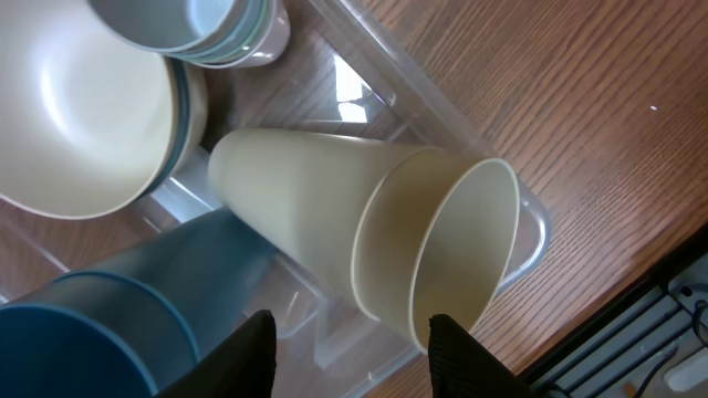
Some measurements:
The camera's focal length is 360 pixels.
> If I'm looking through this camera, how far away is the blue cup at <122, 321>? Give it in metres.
Maybe 0.143 m.
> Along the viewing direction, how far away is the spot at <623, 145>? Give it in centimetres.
It's 29.8 cm away.
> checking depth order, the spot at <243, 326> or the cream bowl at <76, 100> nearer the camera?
That would be the spot at <243, 326>.
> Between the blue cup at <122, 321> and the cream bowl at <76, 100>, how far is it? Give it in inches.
Somewhere around 9.3 in.
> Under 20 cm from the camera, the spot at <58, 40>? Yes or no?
no
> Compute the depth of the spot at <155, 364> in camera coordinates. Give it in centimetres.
14.1 cm, roughly.
